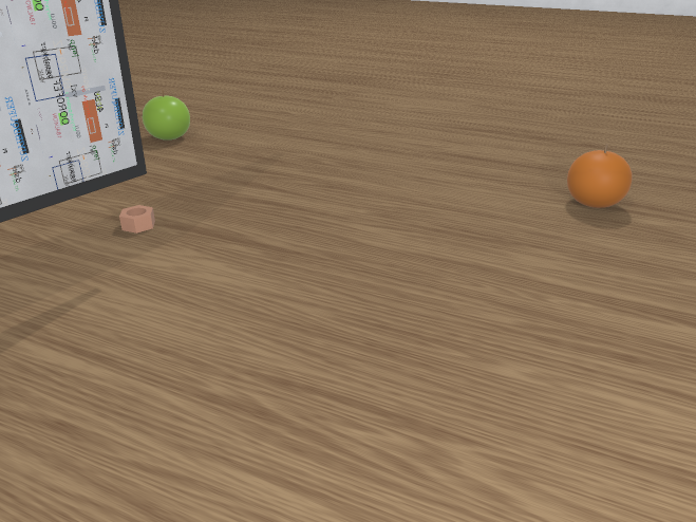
Input: Between the spot at pixel (x=647, y=409) and the nut located at (x=137, y=219), which is nearer the lens?
Output: The spot at pixel (x=647, y=409) is in front.
Input: What's the depth of the spot at pixel (x=394, y=379) in this frame (mm)?
Output: 419 millimeters.
Input: How far away from the viewer does the spot at pixel (x=81, y=148) sit (mm)?
Output: Around 476 millimeters.
Input: How much more remote from the camera is the spot at pixel (x=616, y=157) than the spot at pixel (x=85, y=152) (mm)?
Output: Looks like 178 millimeters.
Input: Depth reading at the spot at pixel (x=203, y=369) (mm)?
Output: Around 427 millimeters.
Input: From this vantage point, how far off is the spot at pixel (x=446, y=241) (mm)?
Output: The spot at pixel (x=446, y=241) sits about 610 millimeters away.
